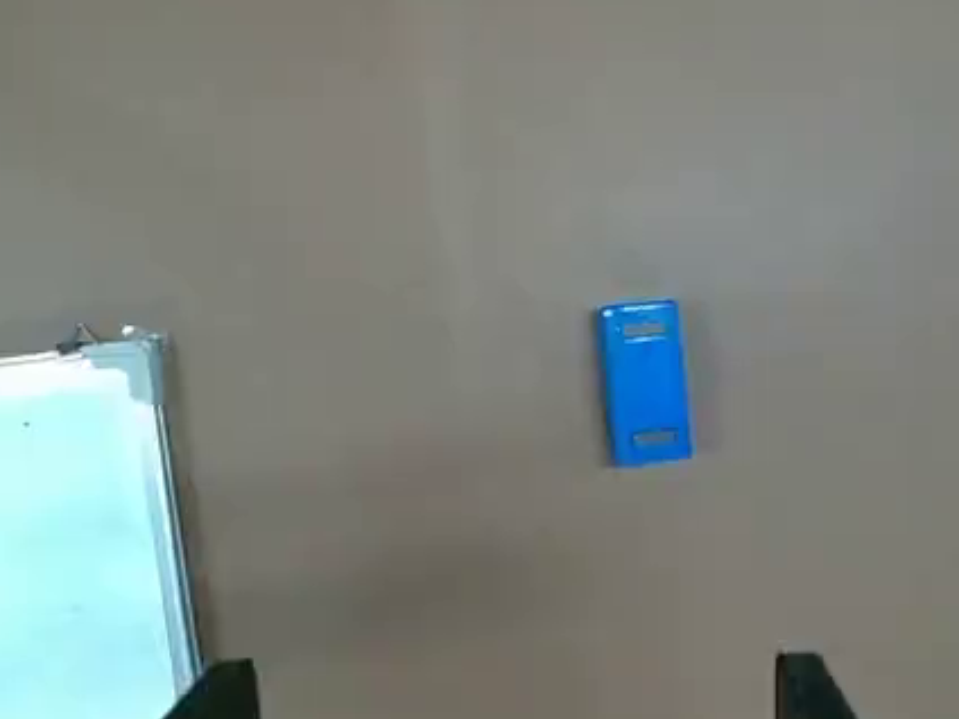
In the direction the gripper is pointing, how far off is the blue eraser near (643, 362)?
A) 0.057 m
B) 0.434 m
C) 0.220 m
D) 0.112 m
B
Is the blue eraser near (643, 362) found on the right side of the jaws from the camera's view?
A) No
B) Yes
B
